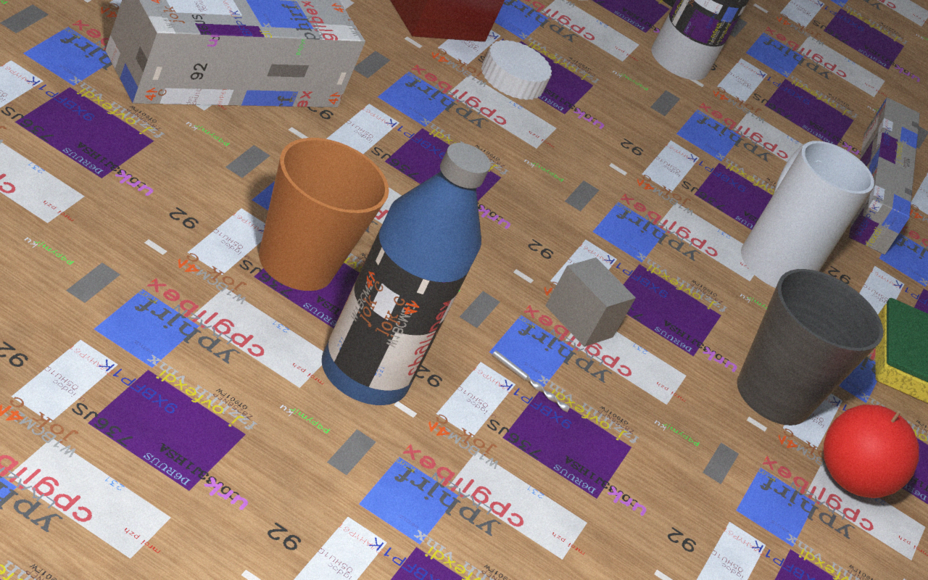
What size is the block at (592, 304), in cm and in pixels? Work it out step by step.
Real size ≈ 6.0 cm
Opposite edges: (562, 273), (617, 329)
Apparent size = √((617 - 562)² + (329 - 273)²) = 78 px
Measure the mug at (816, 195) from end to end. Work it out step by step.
Real size ≈ 12.9 cm
Opposite edges: (762, 279), (846, 150)
Apparent size = √((846 - 762)² + (279 - 150)²) = 154 px
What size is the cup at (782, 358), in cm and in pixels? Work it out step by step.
Real size ≈ 11.9 cm
Opposite edges: (744, 399), (851, 287)
Apparent size = √((851 - 744)² + (399 - 287)²) = 155 px
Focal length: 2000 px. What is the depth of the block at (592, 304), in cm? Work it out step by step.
Depth = focal length × real size / apparent size = 2000 × 6.0 / 78 = 153.8 cm
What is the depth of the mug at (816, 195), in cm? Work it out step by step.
Depth = focal length × real size / apparent size = 2000 × 12.9 / 154 = 167.5 cm
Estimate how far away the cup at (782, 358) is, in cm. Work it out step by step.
Depth = focal length × real size / apparent size = 2000 × 11.9 / 155 = 153.5 cm
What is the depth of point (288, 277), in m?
1.433
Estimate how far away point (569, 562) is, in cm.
133.5
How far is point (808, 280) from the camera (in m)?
1.541
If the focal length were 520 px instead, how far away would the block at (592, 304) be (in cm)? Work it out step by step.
Depth = focal length × real size / apparent size = 520 × 6.0 / 78 = 40.0 cm
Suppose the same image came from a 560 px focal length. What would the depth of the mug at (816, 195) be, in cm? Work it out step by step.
Depth = focal length × real size / apparent size = 560 × 12.9 / 154 = 46.9 cm
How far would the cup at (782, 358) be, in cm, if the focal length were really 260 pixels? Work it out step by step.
Depth = focal length × real size / apparent size = 260 × 11.9 / 155 = 20.0 cm
